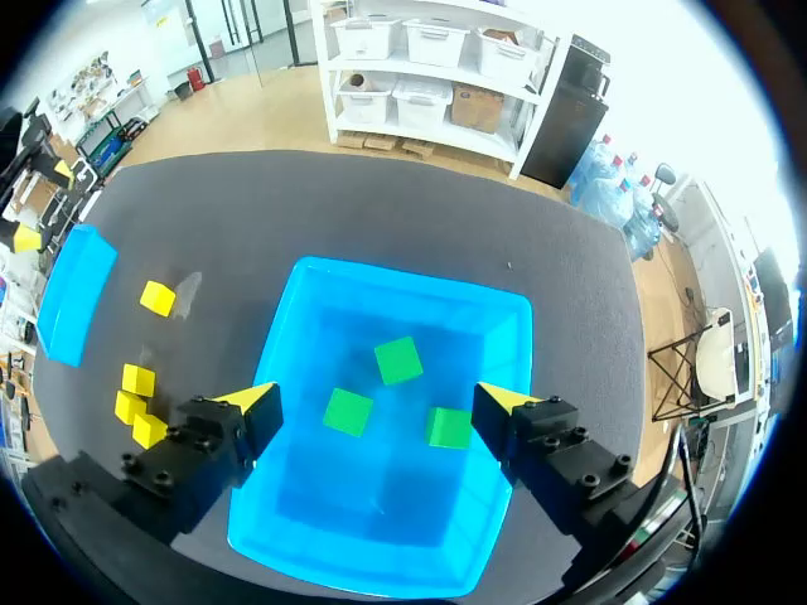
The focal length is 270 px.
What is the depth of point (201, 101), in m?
1.96
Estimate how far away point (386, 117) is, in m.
1.24
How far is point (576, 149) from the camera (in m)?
1.00
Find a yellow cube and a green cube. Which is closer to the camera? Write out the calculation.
Yellow cube: at (158, 296), depth ≈ 21.7 cm
Green cube: at (399, 362), depth ≈ 18.6 cm
Compare the depths: 18.6 < 21.7
Closer to the camera: green cube
